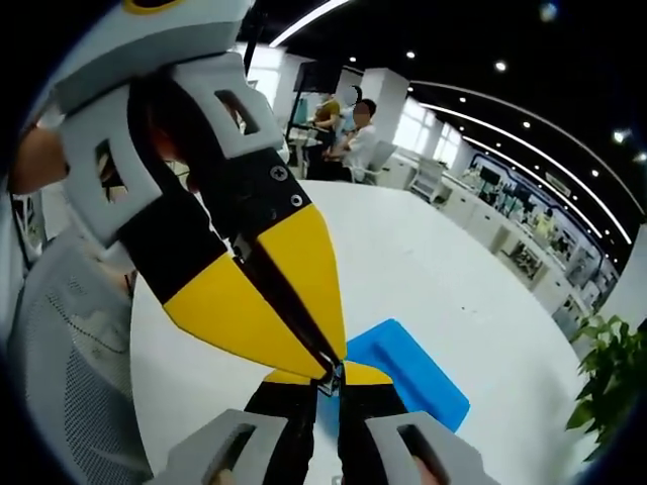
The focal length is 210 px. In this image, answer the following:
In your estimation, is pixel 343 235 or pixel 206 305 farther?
pixel 343 235

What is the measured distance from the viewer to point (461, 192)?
2108 millimetres

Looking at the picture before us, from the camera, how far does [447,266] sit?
0.528 m

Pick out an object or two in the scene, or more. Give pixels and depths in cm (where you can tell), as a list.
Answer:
- tweezers (329, 382)
- blue container (409, 377): 23.9 cm

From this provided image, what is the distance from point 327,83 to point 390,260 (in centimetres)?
173.8

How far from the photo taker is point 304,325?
6.2 cm

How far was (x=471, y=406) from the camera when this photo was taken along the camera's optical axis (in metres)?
0.212

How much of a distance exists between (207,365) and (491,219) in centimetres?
258.5

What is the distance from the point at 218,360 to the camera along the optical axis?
0.210 meters

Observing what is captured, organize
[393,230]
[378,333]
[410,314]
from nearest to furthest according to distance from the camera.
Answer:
[378,333] < [410,314] < [393,230]

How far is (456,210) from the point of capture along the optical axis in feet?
7.048

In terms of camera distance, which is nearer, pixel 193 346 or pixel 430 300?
pixel 193 346

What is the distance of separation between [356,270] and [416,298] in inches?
5.21

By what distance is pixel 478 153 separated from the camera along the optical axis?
433.7 cm

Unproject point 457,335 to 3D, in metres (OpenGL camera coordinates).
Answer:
(0.248, -0.150, -0.330)

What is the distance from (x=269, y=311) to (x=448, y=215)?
269.8 centimetres

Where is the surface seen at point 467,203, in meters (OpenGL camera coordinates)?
(1.625, 0.612, -2.023)

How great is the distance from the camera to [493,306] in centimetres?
43.4
